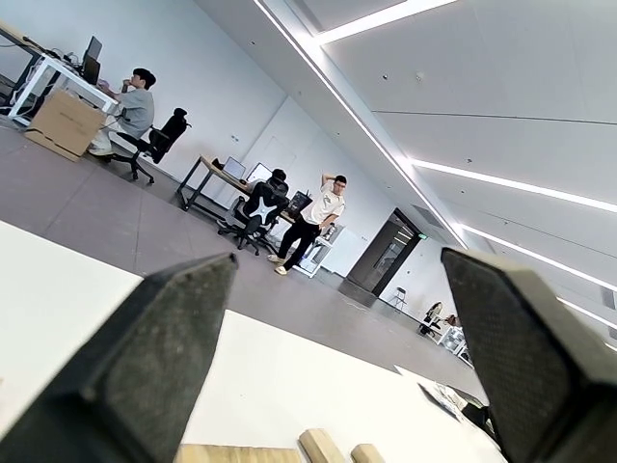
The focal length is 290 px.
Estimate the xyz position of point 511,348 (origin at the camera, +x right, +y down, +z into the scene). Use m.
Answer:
(0.038, 0.021, 0.061)

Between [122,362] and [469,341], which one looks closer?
[122,362]

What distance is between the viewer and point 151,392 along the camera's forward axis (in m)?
0.06

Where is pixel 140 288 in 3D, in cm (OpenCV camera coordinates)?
(-3.9, 0.9, 6.1)

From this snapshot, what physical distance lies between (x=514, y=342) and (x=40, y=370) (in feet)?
1.21

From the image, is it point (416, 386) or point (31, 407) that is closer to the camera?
point (31, 407)

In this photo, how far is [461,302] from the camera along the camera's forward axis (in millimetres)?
86

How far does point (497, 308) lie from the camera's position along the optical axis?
66mm

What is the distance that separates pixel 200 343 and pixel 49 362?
0.31 metres

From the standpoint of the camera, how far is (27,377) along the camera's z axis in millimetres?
249

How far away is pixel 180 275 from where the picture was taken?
0.07 metres

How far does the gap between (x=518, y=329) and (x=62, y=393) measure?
0.260ft

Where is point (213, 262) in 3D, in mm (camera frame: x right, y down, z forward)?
(-31, 5, 81)

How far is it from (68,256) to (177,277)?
474mm

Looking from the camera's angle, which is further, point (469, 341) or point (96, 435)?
point (469, 341)

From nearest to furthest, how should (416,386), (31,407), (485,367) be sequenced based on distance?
(31,407) < (485,367) < (416,386)

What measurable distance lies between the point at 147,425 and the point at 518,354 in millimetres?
73

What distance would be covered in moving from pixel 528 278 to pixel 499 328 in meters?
0.01

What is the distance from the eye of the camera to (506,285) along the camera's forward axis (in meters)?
0.06

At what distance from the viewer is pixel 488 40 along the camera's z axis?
2.21 meters

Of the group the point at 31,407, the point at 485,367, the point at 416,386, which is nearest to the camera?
the point at 31,407

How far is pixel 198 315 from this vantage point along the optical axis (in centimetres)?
7.3

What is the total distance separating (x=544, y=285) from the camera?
64 mm
